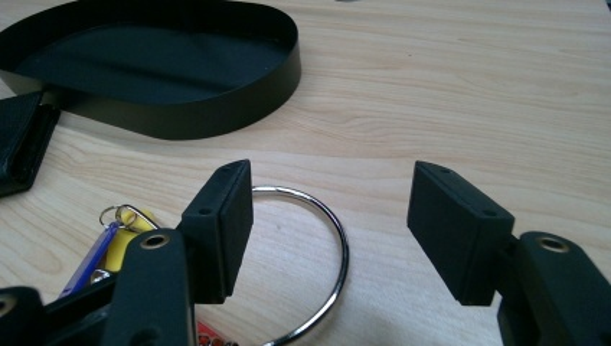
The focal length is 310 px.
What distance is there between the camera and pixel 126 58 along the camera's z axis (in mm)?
299

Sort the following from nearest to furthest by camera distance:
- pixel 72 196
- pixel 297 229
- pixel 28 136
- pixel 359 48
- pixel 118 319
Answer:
pixel 118 319, pixel 297 229, pixel 72 196, pixel 28 136, pixel 359 48

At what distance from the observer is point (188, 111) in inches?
7.61

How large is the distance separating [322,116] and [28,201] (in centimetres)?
18.8

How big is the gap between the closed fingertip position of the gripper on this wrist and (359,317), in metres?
0.06

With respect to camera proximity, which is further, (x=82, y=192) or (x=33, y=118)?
(x=33, y=118)

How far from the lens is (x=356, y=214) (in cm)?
16.2

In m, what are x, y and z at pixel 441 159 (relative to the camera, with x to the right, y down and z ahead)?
(0.080, -0.008, 0.182)

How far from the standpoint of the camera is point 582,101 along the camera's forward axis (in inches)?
8.15

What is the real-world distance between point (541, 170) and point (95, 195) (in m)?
0.26

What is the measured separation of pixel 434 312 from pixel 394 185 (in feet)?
0.22

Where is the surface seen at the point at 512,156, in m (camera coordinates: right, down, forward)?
(0.119, -0.009, 0.179)

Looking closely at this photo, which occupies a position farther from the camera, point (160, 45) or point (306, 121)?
point (160, 45)

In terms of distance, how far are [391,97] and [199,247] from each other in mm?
191

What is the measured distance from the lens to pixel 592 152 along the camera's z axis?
0.18 m

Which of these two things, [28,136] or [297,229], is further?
[28,136]

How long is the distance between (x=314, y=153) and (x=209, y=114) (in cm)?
7.1

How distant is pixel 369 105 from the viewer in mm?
220

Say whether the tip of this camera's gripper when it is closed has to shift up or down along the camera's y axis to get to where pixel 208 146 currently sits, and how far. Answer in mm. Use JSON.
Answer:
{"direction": "up", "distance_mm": 24}

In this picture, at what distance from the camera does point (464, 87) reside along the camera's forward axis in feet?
0.74

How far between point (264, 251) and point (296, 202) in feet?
0.10

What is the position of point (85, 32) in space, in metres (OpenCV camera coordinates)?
(-0.245, -0.157, 0.348)

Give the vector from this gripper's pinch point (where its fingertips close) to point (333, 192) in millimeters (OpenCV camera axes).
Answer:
(7, 4, 60)

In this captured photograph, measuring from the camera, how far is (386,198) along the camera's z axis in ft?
0.55

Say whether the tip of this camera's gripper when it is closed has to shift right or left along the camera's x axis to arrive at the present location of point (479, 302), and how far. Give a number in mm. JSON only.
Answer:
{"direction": "right", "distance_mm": 34}

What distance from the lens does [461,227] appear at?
75 millimetres

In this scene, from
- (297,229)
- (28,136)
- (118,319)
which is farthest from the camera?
(28,136)
